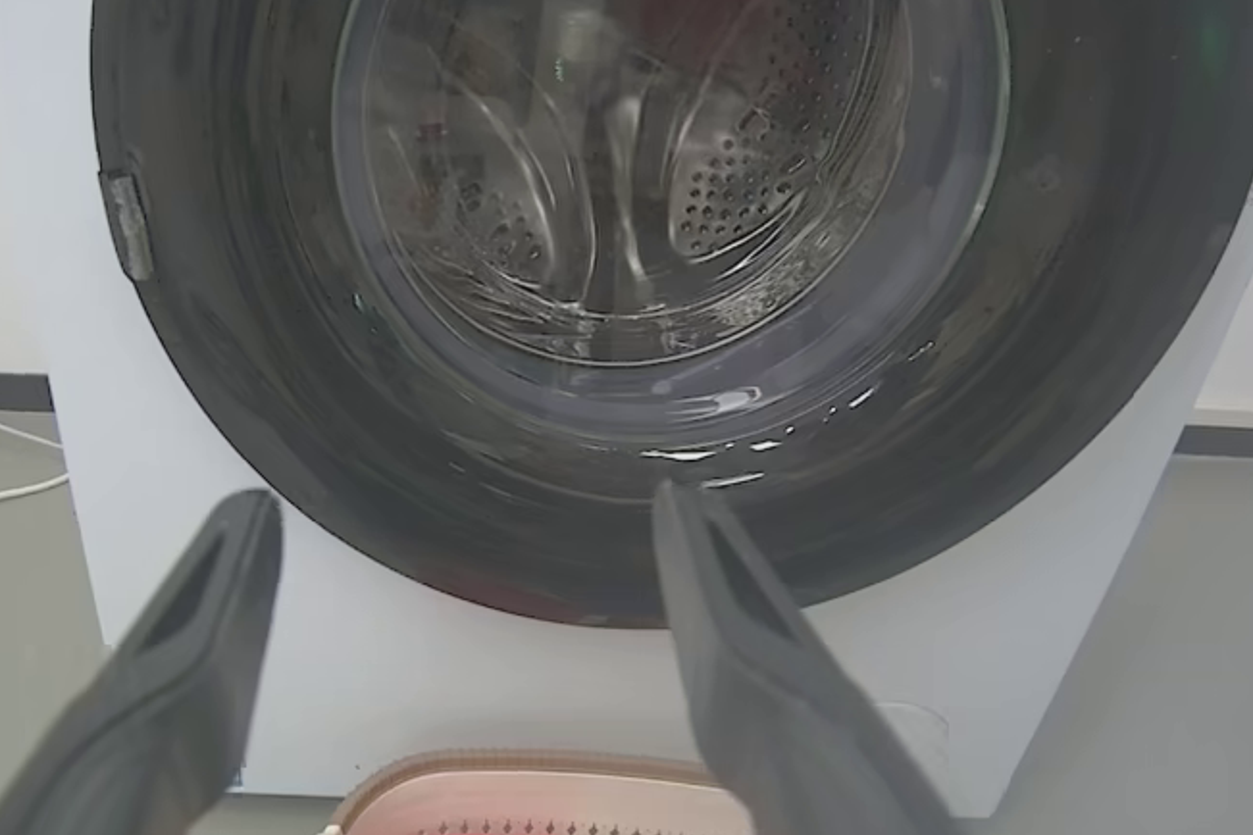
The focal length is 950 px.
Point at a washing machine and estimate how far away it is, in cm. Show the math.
Position in the image: (624, 135)
Edge pixels: (33, 299), (1236, 299)
Size in pixels = 1236 - 33 = 1203 px
Real size: about 59.6 cm
Depth = focal length * real size / size in pixels = 950 * 59.6 / 1203 = 47.1 cm
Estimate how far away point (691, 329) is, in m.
0.52
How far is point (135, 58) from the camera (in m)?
0.38
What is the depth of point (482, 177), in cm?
47.6
